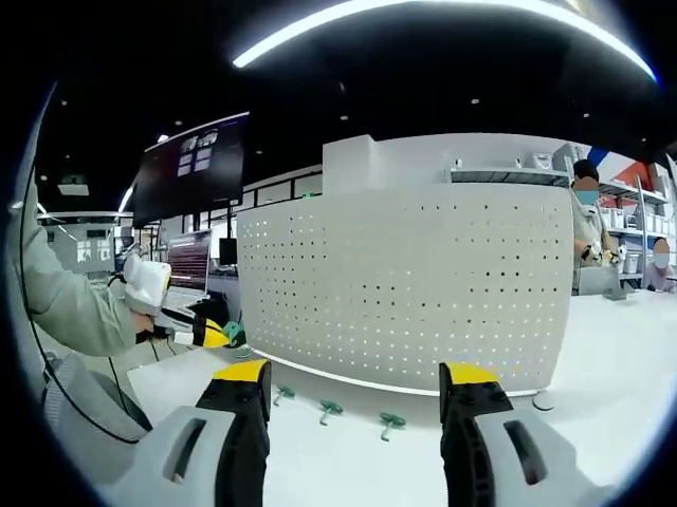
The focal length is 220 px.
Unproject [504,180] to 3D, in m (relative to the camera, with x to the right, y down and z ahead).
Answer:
(1.797, -0.934, 2.044)

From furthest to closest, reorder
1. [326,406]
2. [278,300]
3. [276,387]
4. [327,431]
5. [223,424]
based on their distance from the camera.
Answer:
1. [278,300]
2. [276,387]
3. [326,406]
4. [327,431]
5. [223,424]

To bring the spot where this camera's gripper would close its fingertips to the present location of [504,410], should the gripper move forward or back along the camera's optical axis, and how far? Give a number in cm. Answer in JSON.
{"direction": "back", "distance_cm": 7.5}

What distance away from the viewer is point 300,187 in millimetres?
3996

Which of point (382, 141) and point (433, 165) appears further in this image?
point (382, 141)

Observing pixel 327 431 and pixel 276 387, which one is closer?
pixel 327 431

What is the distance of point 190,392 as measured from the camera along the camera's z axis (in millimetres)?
302

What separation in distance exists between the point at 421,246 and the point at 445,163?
8.787ft

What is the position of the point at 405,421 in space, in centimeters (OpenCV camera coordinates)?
(8.7, 25.4, 27.7)

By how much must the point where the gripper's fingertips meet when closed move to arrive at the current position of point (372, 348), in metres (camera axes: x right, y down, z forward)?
(0.030, 0.105, 0.257)

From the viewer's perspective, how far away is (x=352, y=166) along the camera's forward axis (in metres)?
2.841

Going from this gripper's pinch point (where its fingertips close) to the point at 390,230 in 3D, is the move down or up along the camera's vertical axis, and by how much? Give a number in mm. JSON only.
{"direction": "up", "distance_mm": 103}

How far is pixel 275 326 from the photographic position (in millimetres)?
482

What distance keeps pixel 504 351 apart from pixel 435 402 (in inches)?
5.85

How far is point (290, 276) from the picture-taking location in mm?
450

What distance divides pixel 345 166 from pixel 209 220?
4.357m

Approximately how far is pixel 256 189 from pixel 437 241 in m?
4.865

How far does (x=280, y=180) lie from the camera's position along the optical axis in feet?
13.688

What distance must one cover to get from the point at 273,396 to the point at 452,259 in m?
0.396

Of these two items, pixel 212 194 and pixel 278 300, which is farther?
pixel 212 194

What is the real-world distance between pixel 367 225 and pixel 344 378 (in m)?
0.307

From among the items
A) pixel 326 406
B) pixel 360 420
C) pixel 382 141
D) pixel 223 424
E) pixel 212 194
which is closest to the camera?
pixel 223 424

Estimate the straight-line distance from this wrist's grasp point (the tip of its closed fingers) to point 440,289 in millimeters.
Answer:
241

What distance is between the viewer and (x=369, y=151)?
2740 millimetres

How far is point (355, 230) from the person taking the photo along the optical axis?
0.383m

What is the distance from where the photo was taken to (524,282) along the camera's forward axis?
27.1 centimetres

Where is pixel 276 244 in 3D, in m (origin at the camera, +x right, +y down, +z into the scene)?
(-0.156, -0.033, 0.461)
